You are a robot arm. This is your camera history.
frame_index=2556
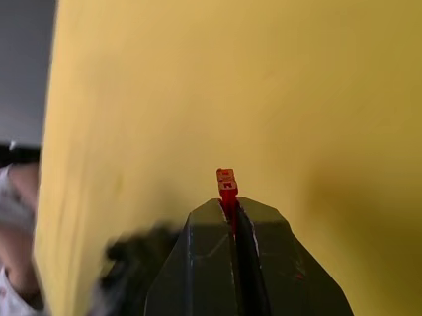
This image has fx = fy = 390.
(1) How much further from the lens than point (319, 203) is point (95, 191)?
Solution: approximately 21.1 centimetres
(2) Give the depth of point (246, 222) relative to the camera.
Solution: approximately 8.4 centimetres
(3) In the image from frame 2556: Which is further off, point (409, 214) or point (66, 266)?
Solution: point (66, 266)
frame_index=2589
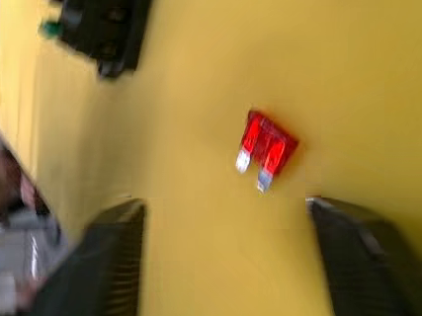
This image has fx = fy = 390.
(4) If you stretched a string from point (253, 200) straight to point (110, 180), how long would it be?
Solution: approximately 11.6 centimetres
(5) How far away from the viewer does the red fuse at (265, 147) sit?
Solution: approximately 11.0 centimetres
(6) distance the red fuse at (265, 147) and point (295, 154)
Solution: approximately 0.9 centimetres
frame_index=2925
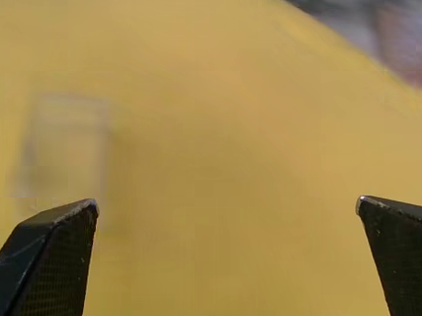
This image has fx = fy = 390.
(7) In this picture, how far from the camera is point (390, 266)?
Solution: approximately 8.8 centimetres
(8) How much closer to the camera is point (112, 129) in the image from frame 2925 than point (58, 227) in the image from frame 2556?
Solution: 24.0 centimetres
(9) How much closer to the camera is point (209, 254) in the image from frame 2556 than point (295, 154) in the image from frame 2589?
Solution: 4.1 centimetres
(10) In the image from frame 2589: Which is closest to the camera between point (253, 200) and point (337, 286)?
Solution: point (337, 286)
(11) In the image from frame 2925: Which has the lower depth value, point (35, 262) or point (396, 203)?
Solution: point (35, 262)
